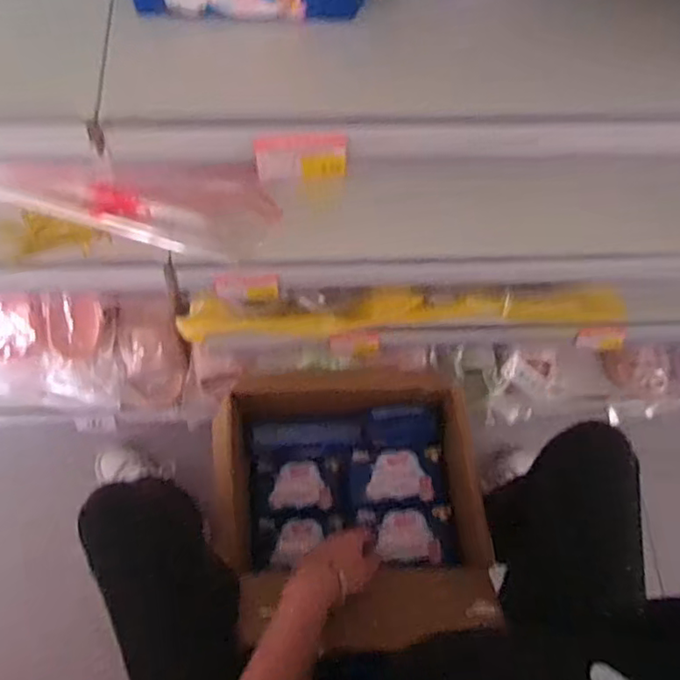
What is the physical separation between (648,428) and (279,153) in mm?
931

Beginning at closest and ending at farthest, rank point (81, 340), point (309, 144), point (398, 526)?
point (309, 144) → point (398, 526) → point (81, 340)

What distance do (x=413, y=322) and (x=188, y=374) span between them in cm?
43.7

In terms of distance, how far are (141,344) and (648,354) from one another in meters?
0.90

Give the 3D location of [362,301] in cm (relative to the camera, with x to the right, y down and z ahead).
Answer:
(3.1, -5.3, 83.6)

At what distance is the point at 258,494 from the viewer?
907 millimetres

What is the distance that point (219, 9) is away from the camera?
47.8 cm

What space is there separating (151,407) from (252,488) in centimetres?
29.5

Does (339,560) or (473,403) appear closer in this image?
(339,560)

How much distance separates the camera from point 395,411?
87.9cm

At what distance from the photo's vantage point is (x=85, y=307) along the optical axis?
1.01 m

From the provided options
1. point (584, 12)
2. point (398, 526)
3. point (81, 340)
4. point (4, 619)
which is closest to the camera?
point (584, 12)

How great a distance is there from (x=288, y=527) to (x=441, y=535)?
223mm

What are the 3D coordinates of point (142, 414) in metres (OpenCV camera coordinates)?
(-0.360, 0.135, 1.096)

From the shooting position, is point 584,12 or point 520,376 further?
point 520,376

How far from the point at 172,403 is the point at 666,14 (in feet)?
2.94

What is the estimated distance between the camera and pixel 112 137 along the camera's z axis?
50.1 cm

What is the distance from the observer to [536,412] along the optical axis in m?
1.08

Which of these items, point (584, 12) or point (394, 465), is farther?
point (394, 465)

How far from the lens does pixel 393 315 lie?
0.86 m

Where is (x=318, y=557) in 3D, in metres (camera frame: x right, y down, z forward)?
(-0.023, 0.229, 0.633)

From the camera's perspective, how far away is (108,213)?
0.67m

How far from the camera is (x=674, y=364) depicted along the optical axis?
3.562 feet
